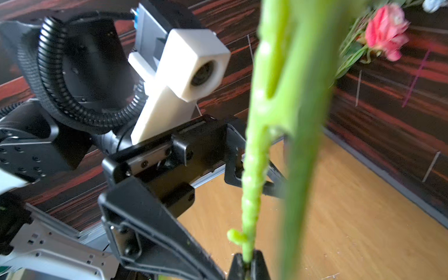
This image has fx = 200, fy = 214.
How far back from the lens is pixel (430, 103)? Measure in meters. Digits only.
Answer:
0.372
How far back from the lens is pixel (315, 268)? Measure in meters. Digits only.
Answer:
0.447
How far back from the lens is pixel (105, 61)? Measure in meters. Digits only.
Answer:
0.163
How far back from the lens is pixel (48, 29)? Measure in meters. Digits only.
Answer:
0.128
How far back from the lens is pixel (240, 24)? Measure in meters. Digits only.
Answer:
0.606
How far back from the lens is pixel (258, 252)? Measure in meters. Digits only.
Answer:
0.087
